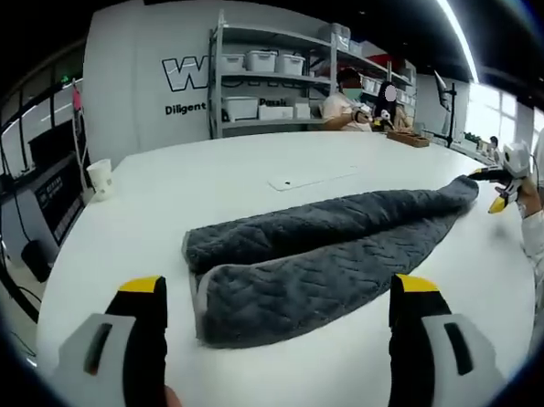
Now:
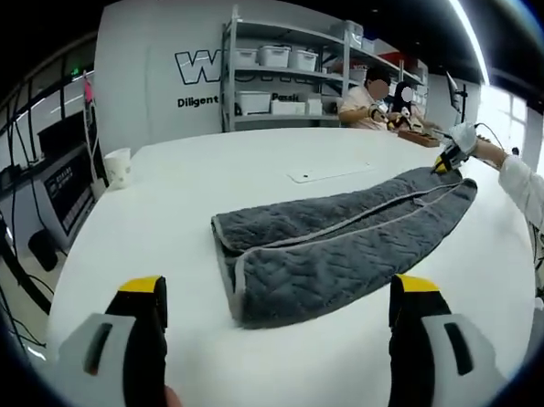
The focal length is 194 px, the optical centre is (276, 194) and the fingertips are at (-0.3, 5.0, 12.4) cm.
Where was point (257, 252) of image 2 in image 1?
[225, 269]
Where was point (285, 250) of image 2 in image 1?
[256, 266]
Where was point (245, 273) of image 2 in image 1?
[208, 293]
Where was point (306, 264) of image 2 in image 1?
[276, 282]
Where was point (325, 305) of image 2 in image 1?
[294, 327]
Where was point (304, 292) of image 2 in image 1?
[270, 314]
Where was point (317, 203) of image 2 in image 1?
[296, 212]
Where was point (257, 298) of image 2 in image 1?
[219, 320]
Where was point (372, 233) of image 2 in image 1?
[355, 244]
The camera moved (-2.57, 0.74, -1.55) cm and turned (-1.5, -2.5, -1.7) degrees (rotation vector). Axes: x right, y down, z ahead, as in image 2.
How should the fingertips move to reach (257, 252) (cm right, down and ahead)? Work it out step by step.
In image 1: (225, 269)
Lens distortion: too large to triangulate
Depth by eye ≈ 19.7 cm
Right of the camera ≈ -2.0 cm
Down from the camera ≈ 6.2 cm
From the fingertips = (right, down, depth) − fingertips = (-2.0, 6.2, 19.7) − (-0.3, 5.0, 12.4) = (-1.7, 1.2, 7.3) cm
Between the fingers? no
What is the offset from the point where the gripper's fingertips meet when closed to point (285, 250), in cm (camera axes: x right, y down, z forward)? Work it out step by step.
In image 1: (256, 266)
Lens distortion: too large to triangulate
Depth by eye ≈ 21.0 cm
Right of the camera ≈ 1.0 cm
Down from the camera ≈ 6.3 cm
From the fingertips = (right, down, depth) − fingertips = (1.0, 6.3, 21.0) − (-0.3, 5.0, 12.4) = (1.3, 1.3, 8.6) cm
Between the fingers? no
